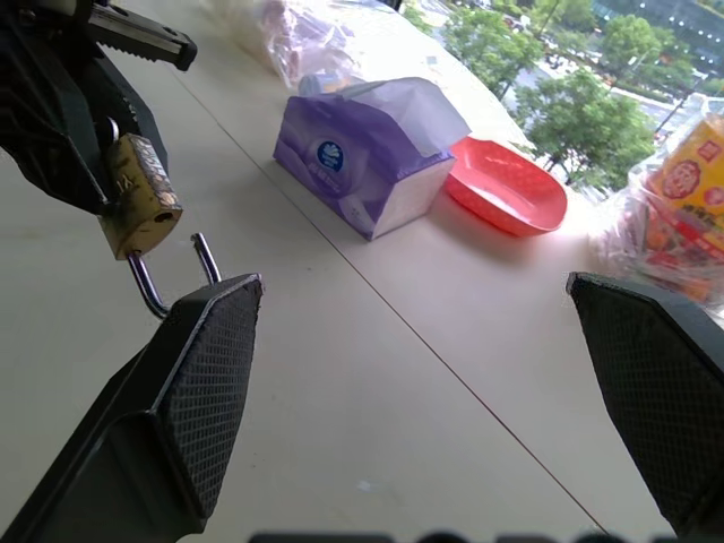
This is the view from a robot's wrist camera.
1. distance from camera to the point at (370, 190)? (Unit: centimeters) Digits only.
31.8
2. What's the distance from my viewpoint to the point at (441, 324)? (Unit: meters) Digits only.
0.305
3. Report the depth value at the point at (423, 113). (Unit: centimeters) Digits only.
32.0
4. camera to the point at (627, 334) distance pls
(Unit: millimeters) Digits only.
79
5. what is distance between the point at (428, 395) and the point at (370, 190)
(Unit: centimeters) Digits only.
14.5
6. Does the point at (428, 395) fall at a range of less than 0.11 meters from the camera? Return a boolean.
false
